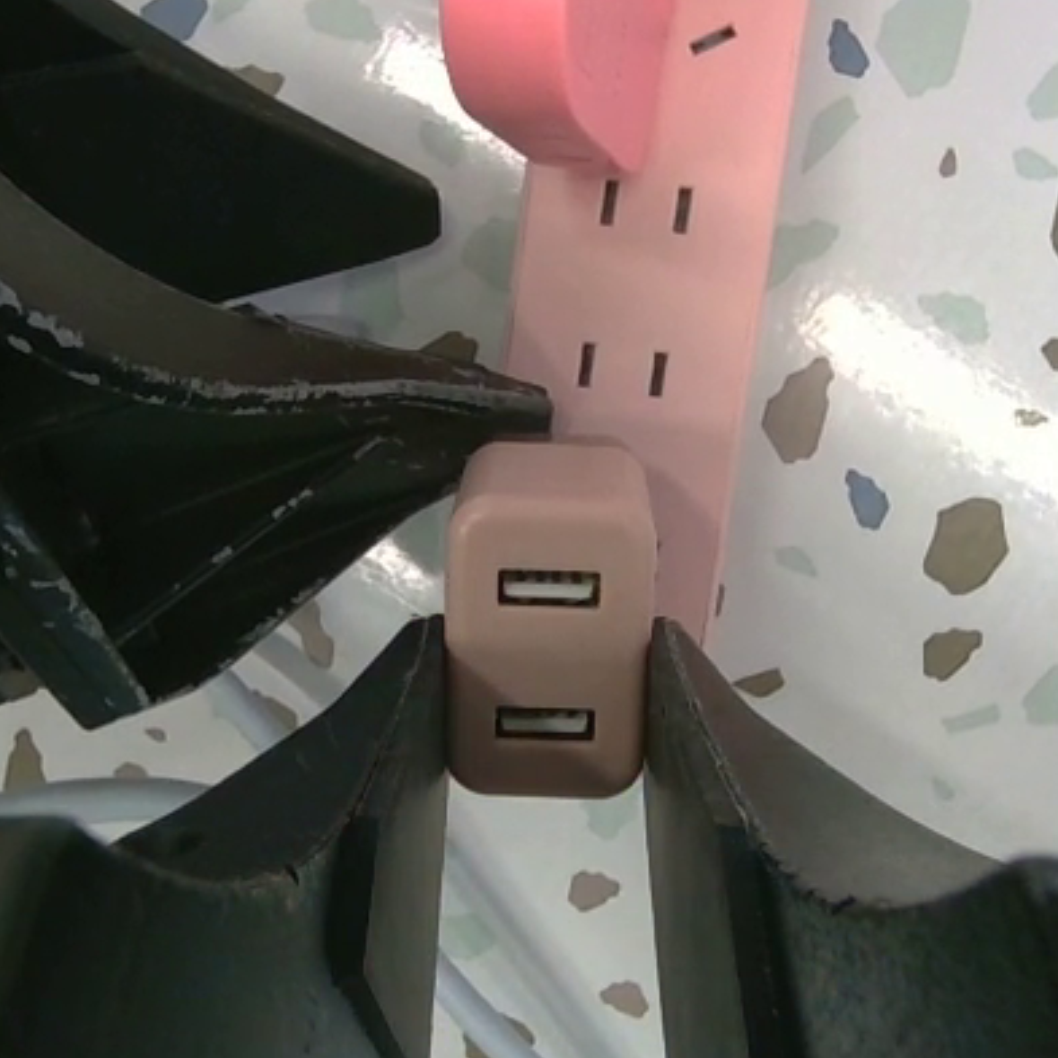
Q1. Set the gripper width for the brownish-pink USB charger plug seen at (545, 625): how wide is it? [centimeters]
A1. 2.5 centimeters.

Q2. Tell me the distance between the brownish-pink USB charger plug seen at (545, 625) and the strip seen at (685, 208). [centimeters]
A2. 8.5 centimeters.

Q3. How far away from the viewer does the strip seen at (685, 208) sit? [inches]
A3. 7.0 inches.

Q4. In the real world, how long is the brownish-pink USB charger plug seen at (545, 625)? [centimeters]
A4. 4.6 centimeters.

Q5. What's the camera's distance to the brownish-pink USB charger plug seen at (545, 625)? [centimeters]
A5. 12.9 centimeters.

